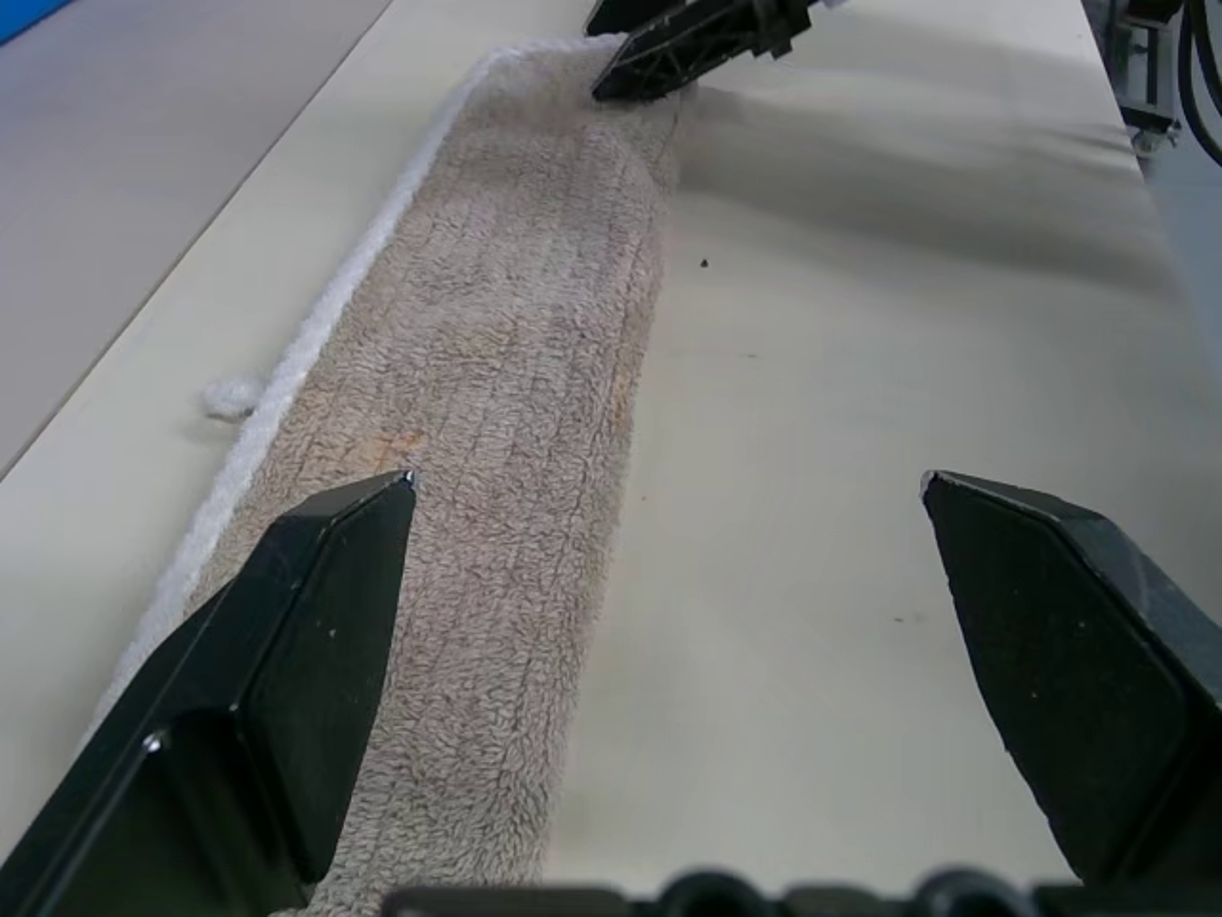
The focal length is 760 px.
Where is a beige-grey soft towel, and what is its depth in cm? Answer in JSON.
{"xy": [478, 363], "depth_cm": 23.1}
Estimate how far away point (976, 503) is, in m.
0.090
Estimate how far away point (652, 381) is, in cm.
24.0
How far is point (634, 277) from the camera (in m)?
0.264
